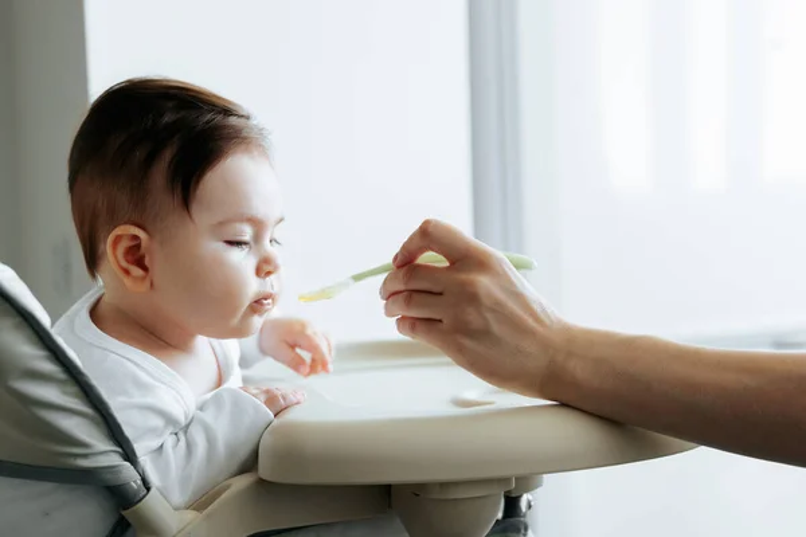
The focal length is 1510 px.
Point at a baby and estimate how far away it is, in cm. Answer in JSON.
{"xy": [180, 279], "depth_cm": 107.2}
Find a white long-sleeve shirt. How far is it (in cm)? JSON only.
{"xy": [169, 408], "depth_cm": 100.1}
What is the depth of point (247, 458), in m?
0.987
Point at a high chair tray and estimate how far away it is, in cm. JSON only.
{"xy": [435, 424], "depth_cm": 92.0}
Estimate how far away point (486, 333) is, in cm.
98.7
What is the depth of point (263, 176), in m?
1.094
